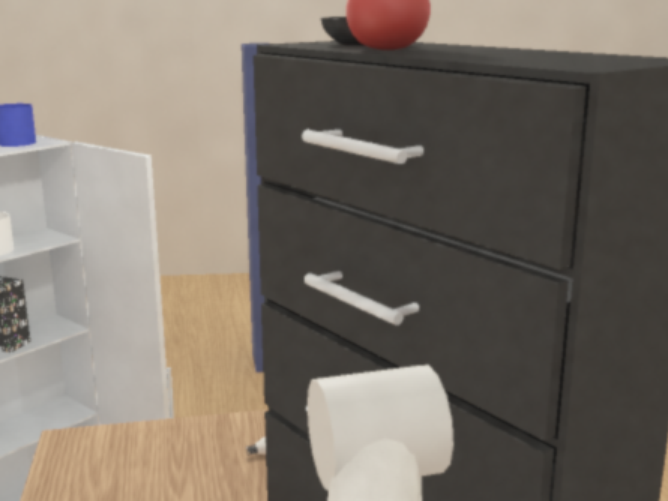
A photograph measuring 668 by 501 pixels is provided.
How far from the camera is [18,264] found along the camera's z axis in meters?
1.991

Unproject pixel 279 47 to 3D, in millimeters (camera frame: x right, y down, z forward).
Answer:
(-55, -208, 807)

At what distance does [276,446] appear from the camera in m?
0.949

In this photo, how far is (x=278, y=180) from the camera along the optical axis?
83.5cm

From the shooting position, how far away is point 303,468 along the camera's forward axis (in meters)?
0.909

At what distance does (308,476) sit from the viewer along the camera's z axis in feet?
2.967

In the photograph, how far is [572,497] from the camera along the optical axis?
2.098 feet

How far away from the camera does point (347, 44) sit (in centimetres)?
81.6

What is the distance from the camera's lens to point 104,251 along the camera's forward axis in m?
1.888

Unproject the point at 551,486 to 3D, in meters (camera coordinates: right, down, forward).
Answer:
(0.174, 0.189, 0.639)

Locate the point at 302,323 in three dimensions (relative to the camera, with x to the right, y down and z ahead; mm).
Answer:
(-34, 78, 858)

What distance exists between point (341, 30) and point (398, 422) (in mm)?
479

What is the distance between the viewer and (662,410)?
0.703 meters
